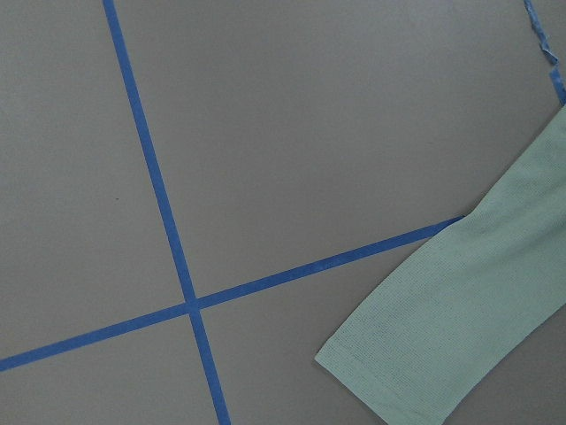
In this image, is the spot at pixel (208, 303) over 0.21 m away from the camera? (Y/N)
Y
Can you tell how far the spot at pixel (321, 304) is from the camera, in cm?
37.2 cm
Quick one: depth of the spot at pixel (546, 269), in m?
0.379 m
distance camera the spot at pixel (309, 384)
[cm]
36.3 cm
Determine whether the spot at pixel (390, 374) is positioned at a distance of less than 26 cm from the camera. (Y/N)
N
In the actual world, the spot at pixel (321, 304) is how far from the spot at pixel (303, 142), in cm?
15.1 cm
